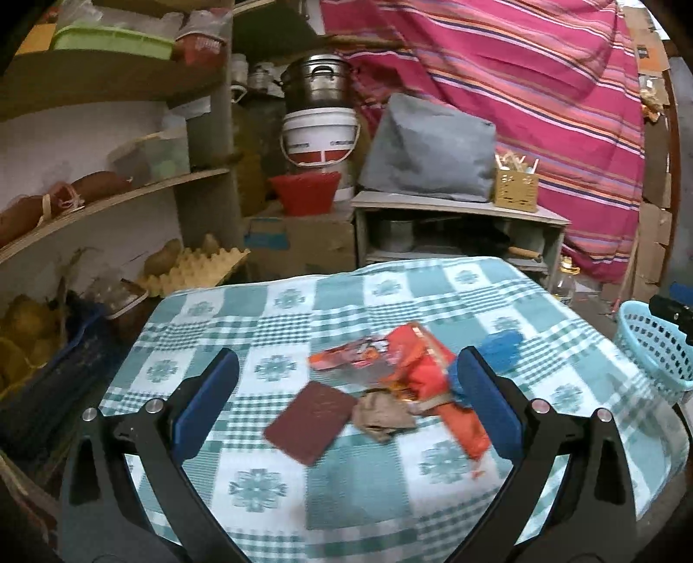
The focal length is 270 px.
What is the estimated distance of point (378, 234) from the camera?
953 mm

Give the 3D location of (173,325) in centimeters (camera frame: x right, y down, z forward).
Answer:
(-27.6, 8.0, 35.9)

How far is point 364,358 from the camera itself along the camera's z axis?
0.810 feet

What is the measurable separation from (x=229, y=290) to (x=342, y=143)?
0.73 metres

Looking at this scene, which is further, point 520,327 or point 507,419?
point 520,327

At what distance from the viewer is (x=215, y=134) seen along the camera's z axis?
0.64 metres

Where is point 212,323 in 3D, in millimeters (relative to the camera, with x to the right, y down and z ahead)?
(-205, 73, 367)

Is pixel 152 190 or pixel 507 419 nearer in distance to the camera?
pixel 507 419

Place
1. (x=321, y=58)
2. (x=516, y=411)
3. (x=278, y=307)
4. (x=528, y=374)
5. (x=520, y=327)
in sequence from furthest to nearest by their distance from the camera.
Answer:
(x=321, y=58) → (x=278, y=307) → (x=520, y=327) → (x=528, y=374) → (x=516, y=411)

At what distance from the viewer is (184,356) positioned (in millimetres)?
300

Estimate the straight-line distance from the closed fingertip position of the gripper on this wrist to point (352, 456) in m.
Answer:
0.13

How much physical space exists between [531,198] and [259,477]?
969 mm

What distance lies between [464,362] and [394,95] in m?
0.98

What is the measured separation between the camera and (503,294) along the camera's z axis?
1.324 ft

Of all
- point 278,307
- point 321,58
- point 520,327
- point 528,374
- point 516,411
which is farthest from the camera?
point 321,58

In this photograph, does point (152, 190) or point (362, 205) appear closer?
point (152, 190)

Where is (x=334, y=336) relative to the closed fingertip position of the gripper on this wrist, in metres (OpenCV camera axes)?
(-0.016, 0.044, 0.212)

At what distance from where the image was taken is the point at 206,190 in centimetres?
72.6

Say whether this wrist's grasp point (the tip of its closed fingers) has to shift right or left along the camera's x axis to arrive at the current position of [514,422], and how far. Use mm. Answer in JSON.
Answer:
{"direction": "right", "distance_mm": 50}

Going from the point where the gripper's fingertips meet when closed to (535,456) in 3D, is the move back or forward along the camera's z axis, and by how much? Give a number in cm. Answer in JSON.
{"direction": "back", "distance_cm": 8.8}

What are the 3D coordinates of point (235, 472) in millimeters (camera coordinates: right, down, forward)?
(-94, 168, 168)

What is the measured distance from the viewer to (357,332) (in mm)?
346

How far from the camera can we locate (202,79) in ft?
1.70

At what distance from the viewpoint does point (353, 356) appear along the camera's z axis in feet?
0.83

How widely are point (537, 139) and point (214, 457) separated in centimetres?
141.4

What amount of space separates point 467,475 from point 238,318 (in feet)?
1.17

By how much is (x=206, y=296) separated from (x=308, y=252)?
1.261ft
